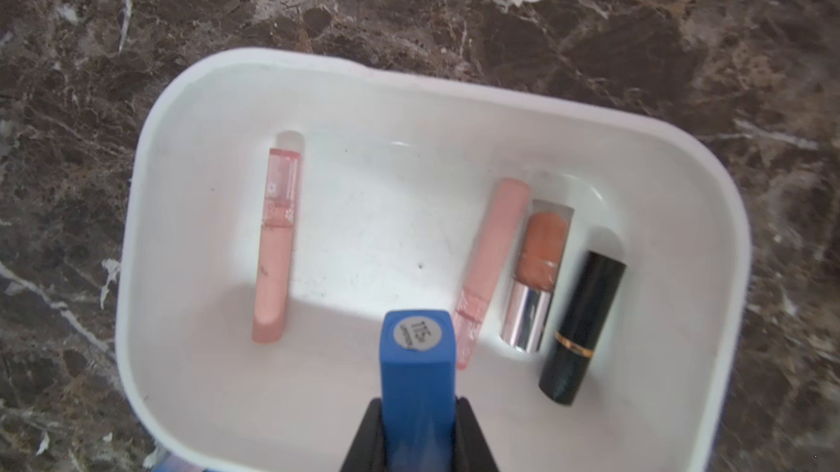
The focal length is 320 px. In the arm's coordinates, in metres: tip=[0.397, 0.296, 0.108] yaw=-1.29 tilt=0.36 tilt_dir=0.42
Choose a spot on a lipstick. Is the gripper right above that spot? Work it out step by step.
Lipstick: at (416, 363)
Where the gripper would land: (417, 387)
Gap right in the image: about 0.000 m
Gap up in the image: about 0.019 m
Image right, in the arm's axes = (cos(yaw), sin(yaw)) = (cos(-1.29), sin(-1.29)) = (0.277, -0.961)
Image up, in the arm's axes = (-sin(yaw), cos(yaw)) = (0.961, 0.277)
Move = gap right * image right + gap up * image up = 0.000 * (0.277, -0.961) + 0.019 * (0.961, 0.277) = (0.018, 0.005) m
New position = tip + move = (0.397, 0.296) + (0.018, 0.005) = (0.415, 0.301) m
Length of the move = sqrt(0.018^2 + 0.005^2) = 0.019 m
Lined up (within 0.02 m)? 0.019 < 0.02, so yes
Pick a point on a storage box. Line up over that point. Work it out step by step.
Storage box: at (455, 89)
Where the gripper would land: (417, 387)
Gap right in the image: about 0.011 m
Gap up in the image: about 0.089 m
Image right, in the arm's axes = (cos(yaw), sin(yaw)) = (cos(-1.29), sin(-1.29)) = (0.277, -0.961)
Image up, in the arm's axes = (-sin(yaw), cos(yaw)) = (0.961, 0.277)
Move = gap right * image right + gap up * image up = 0.011 * (0.277, -0.961) + 0.089 * (0.961, 0.277) = (0.089, 0.014) m
New position = tip + move = (0.397, 0.296) + (0.089, 0.014) = (0.486, 0.310) m
Length of the move = sqrt(0.089^2 + 0.014^2) = 0.090 m
Lined up before moving (within 0.02 m)? 0.090 >= 0.02, so no
